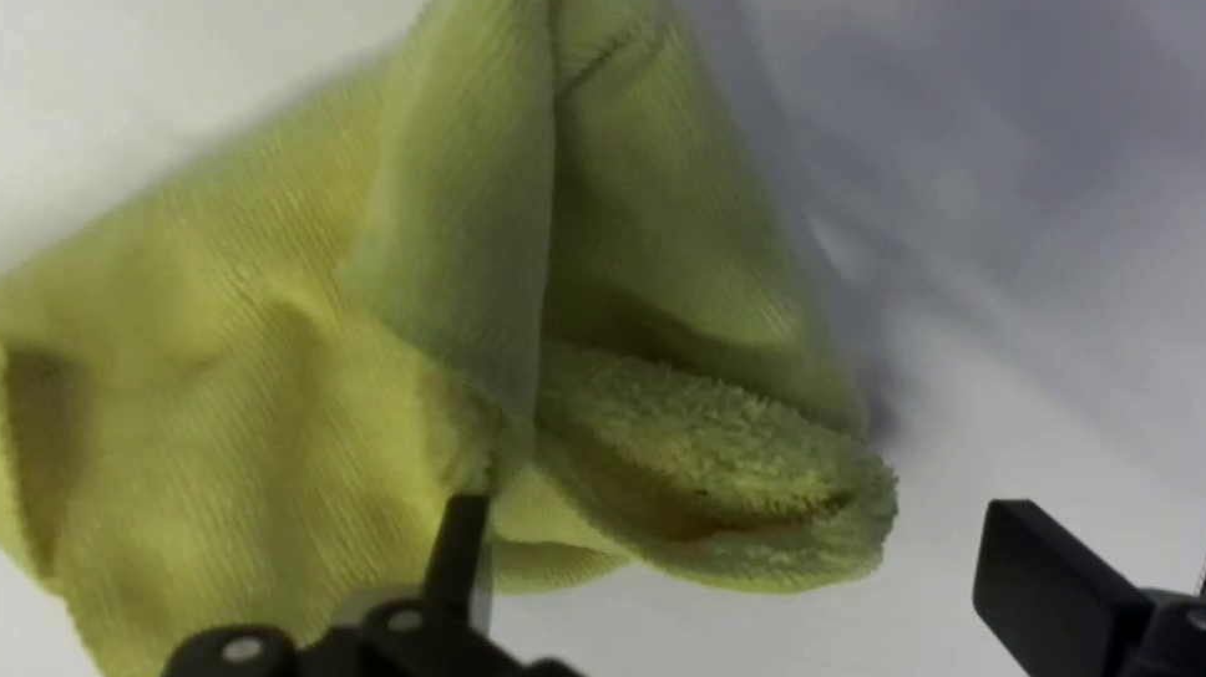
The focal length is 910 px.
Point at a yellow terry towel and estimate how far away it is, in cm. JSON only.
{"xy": [447, 296], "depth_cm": 15.5}
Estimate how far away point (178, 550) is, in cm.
17.6
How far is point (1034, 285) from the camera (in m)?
0.210
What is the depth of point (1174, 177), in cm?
19.9
